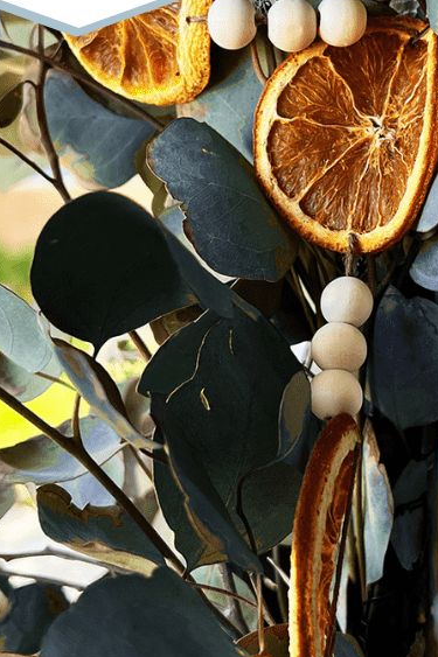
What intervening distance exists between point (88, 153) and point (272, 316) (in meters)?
0.09

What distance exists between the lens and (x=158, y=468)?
309 millimetres

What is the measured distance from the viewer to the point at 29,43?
349 mm

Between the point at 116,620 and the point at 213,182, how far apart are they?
127mm

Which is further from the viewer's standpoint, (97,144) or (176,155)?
(97,144)

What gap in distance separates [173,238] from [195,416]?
0.05 meters

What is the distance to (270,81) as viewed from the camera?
31 cm

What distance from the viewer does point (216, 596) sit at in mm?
394

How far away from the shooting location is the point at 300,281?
35cm

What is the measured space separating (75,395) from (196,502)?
0.39 ft

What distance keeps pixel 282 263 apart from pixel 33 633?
0.16 meters

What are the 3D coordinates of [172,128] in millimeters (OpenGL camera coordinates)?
(-15, 62, -308)

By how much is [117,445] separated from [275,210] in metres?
0.14

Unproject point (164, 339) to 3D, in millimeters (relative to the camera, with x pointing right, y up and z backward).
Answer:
(-20, -4, -371)

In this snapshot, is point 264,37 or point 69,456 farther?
point 69,456

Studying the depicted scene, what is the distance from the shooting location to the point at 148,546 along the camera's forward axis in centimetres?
32

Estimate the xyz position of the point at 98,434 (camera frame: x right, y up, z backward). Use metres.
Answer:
(-0.05, -0.04, -0.42)

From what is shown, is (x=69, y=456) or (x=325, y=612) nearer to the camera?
(x=325, y=612)

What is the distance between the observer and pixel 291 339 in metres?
0.36

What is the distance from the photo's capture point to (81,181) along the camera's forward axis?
0.38m

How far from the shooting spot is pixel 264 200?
32 cm
